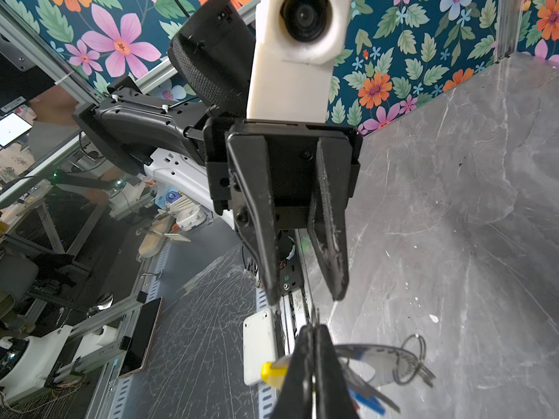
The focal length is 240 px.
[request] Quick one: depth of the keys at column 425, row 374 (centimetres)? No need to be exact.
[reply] 31 centimetres
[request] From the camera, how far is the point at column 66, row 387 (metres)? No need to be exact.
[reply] 0.73 metres
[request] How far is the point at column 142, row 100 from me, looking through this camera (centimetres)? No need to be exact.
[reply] 33 centimetres
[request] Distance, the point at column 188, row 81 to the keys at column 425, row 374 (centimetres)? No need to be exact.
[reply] 43 centimetres
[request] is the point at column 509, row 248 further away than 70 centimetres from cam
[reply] no
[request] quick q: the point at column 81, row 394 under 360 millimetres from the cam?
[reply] no
